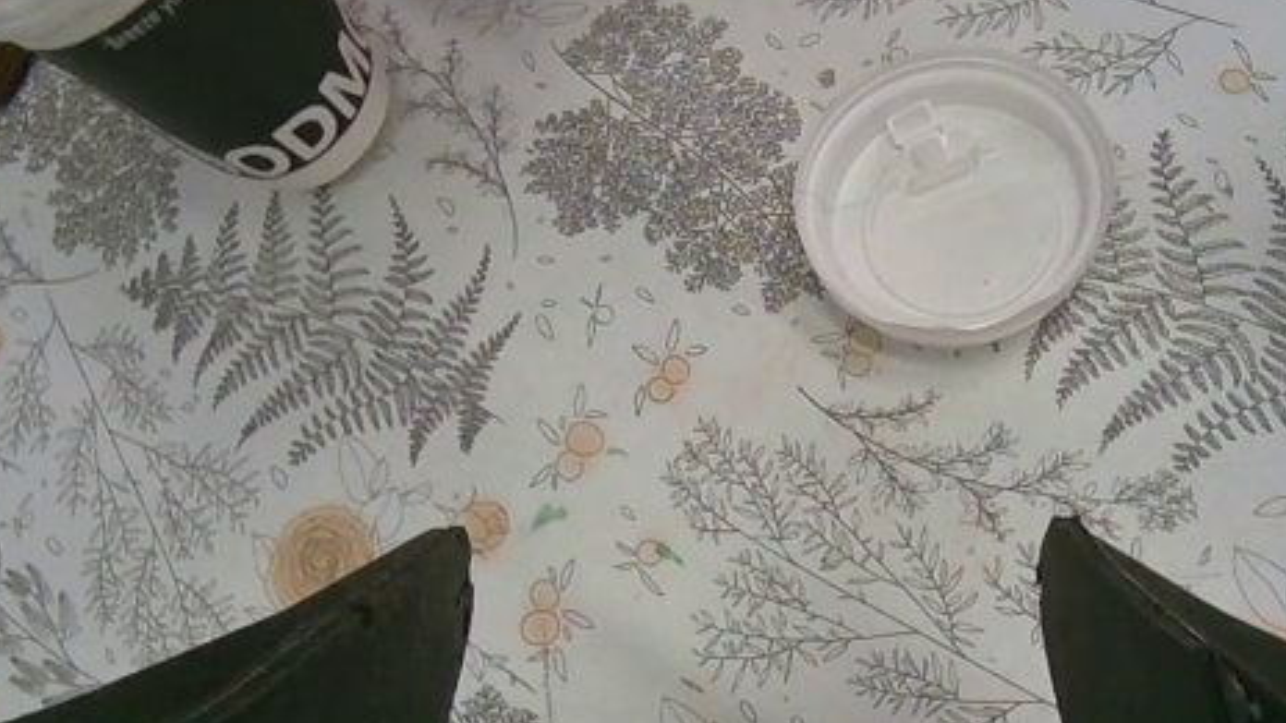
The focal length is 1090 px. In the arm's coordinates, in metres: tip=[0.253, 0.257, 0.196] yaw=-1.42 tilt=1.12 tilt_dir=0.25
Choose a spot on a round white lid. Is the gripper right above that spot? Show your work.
Round white lid: pixel (957, 181)
Going straight down, the gripper lands at: (884, 624)
Error right in the picture: about 0.027 m
Error up in the picture: about 0.131 m
Picture right, in the arm's axes = (cos(yaw), sin(yaw)) = (cos(-1.42), sin(-1.42)) = (0.150, -0.989)
Picture up, in the arm's axes = (-sin(yaw), cos(yaw)) = (0.989, 0.150)
Move = error right * picture right + error up * picture up = 0.027 * (0.150, -0.989) + 0.131 * (0.989, 0.150) = (0.134, -0.007) m
Target = tip + move = (0.253, 0.257) + (0.134, -0.007) = (0.387, 0.250) m
Length of the move = sqrt(0.134^2 + (-0.007)^2) = 0.134 m
Lined up (within 0.02 m)? 0.134 >= 0.02, so no
